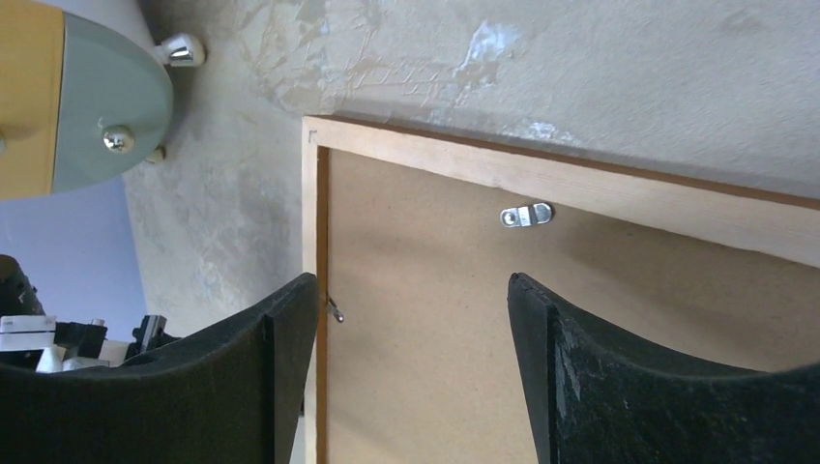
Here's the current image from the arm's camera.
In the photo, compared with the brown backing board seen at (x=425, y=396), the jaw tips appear higher.
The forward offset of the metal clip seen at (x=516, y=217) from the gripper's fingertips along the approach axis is 1.2 inches.
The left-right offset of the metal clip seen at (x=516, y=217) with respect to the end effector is 1.6 inches to the right.
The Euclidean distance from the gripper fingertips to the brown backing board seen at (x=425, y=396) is 4.5 inches.
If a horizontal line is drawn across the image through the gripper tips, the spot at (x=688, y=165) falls above it.
